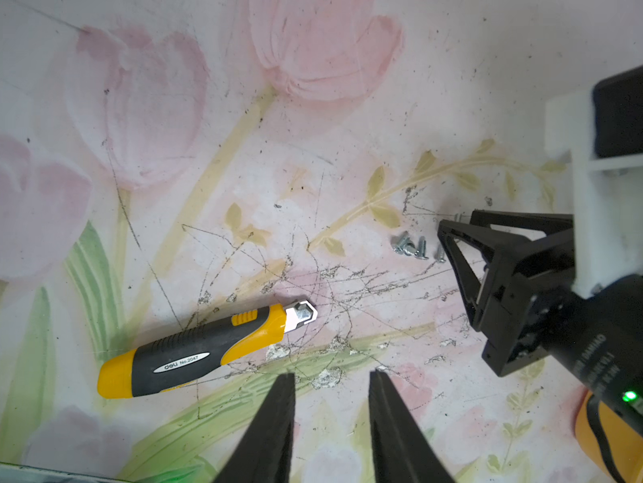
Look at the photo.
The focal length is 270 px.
* **the point at <97, 227> depth estimate (cm):** 19.7
* **3D distance between the point at <25, 221> and the point at <224, 314> (cm):** 14.3
* **the point at <443, 67> depth (cm):** 21.0
* **the point at <58, 54> distance from viewpoint (cm):** 17.5
* **estimated 3D distance, the point at <443, 67> to the point at <97, 227> (cm):** 28.3
* **estimated depth of the point at <287, 170> (cm):** 20.8
* **distance the point at <287, 170> to the point at <58, 54> (cm):** 15.5
